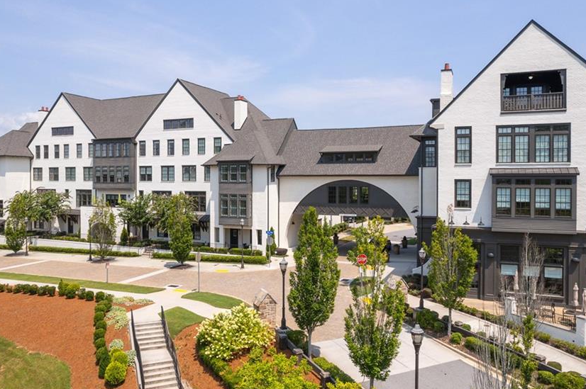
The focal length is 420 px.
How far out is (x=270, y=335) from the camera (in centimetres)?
1879

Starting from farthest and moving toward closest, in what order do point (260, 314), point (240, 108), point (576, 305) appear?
point (240, 108), point (576, 305), point (260, 314)

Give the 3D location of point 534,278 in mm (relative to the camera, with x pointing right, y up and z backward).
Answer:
(8904, -3106, -15789)

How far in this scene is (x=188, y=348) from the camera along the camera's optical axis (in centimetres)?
1974

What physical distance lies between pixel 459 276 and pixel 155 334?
15541mm

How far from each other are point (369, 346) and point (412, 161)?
2563 centimetres

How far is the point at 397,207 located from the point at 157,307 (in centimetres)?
2231

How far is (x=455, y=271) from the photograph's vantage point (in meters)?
21.7

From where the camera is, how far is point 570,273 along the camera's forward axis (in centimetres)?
2572

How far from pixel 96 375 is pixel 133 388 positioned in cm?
245

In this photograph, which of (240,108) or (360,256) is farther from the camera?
(240,108)

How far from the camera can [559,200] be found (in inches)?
1021

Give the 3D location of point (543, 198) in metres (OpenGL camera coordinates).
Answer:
(15.46, -0.25, -26.27)

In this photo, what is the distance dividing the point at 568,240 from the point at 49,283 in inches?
1380

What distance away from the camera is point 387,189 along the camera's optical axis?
37684 mm

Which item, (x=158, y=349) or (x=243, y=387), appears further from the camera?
(x=158, y=349)

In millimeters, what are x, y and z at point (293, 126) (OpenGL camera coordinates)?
(35, 7550, -46649)

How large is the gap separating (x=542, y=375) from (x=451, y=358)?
374 centimetres

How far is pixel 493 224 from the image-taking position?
2712cm

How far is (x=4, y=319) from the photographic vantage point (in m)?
26.0

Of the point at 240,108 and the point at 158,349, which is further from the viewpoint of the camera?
the point at 240,108

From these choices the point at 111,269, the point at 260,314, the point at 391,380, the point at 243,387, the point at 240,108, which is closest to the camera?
the point at 243,387

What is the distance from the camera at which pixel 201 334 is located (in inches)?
747
